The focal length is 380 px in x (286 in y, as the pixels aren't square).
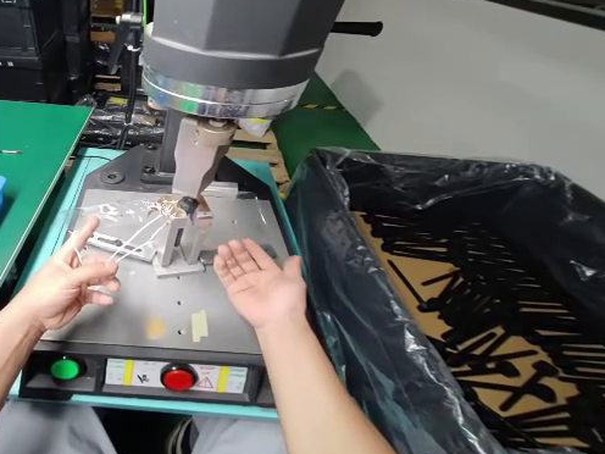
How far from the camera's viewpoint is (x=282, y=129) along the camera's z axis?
9.727 feet

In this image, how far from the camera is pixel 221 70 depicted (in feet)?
0.819

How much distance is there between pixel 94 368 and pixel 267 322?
23.6cm

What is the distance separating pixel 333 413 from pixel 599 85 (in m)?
2.546

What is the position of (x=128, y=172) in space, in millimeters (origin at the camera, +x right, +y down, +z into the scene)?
(-337, -136, 720)

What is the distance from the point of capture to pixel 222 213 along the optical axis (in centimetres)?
72.4

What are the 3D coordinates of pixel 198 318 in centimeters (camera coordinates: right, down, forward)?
(-13.9, 16.7, 54.8)

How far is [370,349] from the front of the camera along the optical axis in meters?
0.601

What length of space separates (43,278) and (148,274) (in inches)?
8.42

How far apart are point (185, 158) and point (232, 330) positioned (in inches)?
12.66

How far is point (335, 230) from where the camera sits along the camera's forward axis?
68.9 centimetres

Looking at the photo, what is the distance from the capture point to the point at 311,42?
26.9 centimetres

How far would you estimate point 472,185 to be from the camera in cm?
99.4

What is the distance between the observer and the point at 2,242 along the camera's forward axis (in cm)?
50.5

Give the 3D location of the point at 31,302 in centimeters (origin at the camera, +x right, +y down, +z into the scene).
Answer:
(-26.0, 11.0, 34.0)

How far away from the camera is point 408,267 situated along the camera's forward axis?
0.945m
